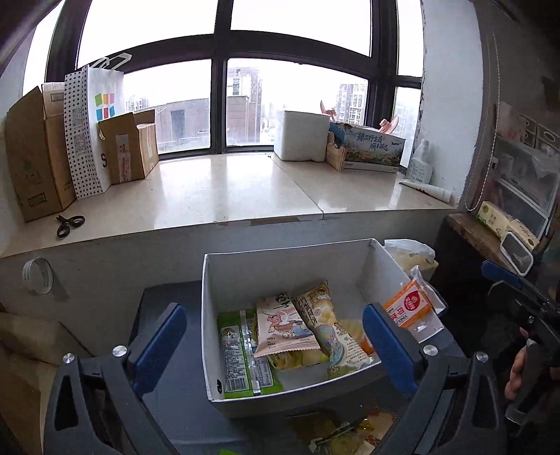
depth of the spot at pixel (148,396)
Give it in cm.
About 20.9 cm

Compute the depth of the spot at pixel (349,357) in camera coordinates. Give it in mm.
About 240 mm

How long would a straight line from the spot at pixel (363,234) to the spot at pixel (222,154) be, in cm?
About 59.4 cm

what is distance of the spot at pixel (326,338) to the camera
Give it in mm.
About 269 mm

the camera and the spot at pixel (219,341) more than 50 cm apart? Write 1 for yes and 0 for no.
0

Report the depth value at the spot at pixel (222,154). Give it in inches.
About 29.8 in

